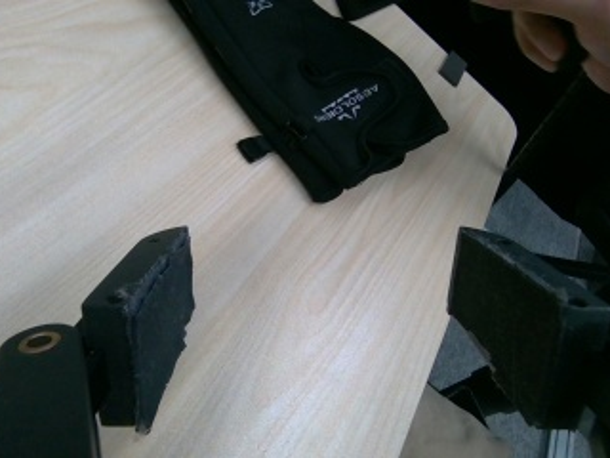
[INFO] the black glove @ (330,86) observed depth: 25.6 centimeters
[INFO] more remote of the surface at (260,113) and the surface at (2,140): the surface at (260,113)
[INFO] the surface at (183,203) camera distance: 19.0 centimeters
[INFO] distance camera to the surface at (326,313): 20.1 centimeters
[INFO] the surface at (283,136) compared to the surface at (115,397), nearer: the surface at (115,397)
